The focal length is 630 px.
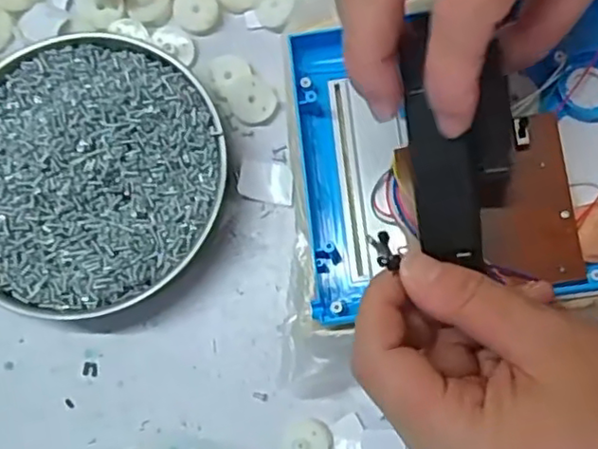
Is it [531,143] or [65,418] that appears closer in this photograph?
[531,143]

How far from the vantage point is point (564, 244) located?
25.3cm

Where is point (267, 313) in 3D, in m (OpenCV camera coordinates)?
(-0.014, 0.043, 0.311)

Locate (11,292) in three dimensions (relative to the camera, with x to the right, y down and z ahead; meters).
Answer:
(-0.128, 0.031, 0.310)

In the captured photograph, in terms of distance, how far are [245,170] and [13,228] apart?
0.353 feet

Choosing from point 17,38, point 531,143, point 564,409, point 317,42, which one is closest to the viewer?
point 564,409

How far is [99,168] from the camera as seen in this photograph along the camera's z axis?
0.314m

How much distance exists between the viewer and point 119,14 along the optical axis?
1.163ft

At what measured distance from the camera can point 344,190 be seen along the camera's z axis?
0.943 ft

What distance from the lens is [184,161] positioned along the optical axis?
31.2 cm

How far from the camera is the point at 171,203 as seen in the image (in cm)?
31.0

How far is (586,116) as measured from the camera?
0.899 ft

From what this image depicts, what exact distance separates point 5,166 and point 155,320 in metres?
0.098

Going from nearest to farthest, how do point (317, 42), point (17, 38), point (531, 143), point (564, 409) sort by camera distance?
point (564, 409) → point (531, 143) → point (317, 42) → point (17, 38)

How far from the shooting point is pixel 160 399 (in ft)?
1.017

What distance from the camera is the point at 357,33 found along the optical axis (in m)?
0.207

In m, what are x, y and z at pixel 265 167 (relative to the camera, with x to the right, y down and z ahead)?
(-0.015, -0.029, 0.327)

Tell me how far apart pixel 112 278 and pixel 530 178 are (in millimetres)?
193

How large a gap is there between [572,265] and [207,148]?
0.175 m

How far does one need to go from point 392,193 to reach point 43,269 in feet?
0.535

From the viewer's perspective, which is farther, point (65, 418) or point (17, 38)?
point (17, 38)

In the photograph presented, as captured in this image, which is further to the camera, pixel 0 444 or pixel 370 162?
pixel 0 444

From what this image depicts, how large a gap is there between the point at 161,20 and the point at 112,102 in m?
0.066
